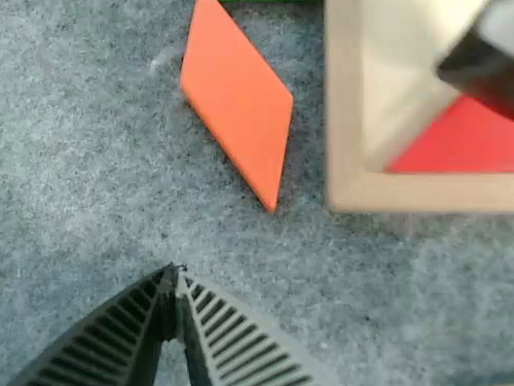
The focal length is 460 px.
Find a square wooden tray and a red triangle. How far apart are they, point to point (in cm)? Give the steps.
Square wooden tray: pixel (397, 11), depth ≈ 14.1 cm
Red triangle: pixel (470, 138), depth ≈ 12.4 cm
Gap across the image ≈ 4.2 cm
Depth gap = 14.1 - 12.4 = 1.7 cm
Distance = √(gap across the image² + depth gap²) = √(4.2² + 1.7²) = 4.5 cm
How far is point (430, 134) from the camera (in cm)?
12.6
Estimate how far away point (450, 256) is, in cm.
12.9
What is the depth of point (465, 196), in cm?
12.3
